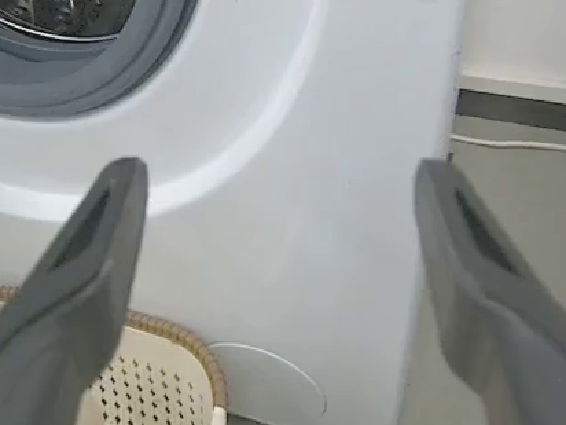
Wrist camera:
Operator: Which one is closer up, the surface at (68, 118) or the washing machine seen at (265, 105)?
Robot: Of the surface at (68, 118) and the washing machine seen at (265, 105), the one in front from the camera's view is the washing machine seen at (265, 105).
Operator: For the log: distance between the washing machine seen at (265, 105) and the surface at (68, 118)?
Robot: Going straight from the washing machine seen at (265, 105) to the surface at (68, 118) covers 0.15 meters.
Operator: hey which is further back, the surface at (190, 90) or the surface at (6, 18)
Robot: Of the surface at (190, 90) and the surface at (6, 18), the more remote from the camera is the surface at (6, 18).
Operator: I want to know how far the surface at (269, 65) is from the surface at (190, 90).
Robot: Straight-line distance, the surface at (269, 65) to the surface at (190, 90): 0.06 meters.
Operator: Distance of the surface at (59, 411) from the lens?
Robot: The surface at (59, 411) lies at roughly 0.07 meters from the camera.
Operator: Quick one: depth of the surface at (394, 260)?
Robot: The camera depth at the surface at (394, 260) is 0.41 meters.
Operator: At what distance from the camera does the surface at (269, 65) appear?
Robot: The surface at (269, 65) lies at roughly 0.36 meters from the camera.
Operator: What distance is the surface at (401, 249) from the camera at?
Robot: The estimated depth of the surface at (401, 249) from the camera is 0.40 meters.
